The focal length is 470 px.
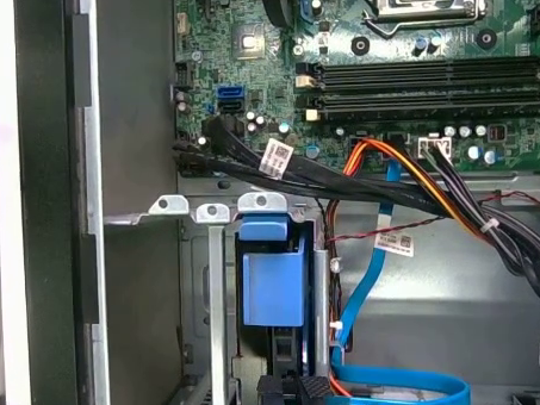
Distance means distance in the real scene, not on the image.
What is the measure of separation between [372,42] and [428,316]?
0.183m

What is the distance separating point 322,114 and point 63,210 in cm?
17.2

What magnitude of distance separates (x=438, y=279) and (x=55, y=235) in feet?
0.807

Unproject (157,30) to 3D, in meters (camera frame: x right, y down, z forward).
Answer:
(-0.065, -0.100, 0.275)

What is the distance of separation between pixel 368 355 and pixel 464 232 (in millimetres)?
105

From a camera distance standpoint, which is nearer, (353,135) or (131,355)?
(131,355)

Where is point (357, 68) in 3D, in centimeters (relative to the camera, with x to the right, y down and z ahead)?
(5.4, -8.3, 29.6)

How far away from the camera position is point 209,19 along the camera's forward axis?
0.312m

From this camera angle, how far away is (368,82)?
0.964 ft

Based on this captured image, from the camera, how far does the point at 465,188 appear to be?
24.6 centimetres

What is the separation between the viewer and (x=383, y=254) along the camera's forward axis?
0.258 m

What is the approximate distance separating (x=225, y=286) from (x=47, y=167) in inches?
2.98

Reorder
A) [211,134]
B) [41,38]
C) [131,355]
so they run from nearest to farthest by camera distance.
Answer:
[41,38], [131,355], [211,134]

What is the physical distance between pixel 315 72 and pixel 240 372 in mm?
190

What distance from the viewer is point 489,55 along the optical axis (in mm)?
291

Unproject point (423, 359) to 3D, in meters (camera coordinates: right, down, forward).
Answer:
(0.104, 0.107, 0.318)

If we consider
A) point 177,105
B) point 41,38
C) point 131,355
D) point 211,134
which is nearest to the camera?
point 41,38

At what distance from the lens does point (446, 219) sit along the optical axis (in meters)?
0.314

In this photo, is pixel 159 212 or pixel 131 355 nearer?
pixel 159 212

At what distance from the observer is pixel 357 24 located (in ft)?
0.987

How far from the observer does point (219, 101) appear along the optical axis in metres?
0.307

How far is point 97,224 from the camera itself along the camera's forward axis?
0.166 meters
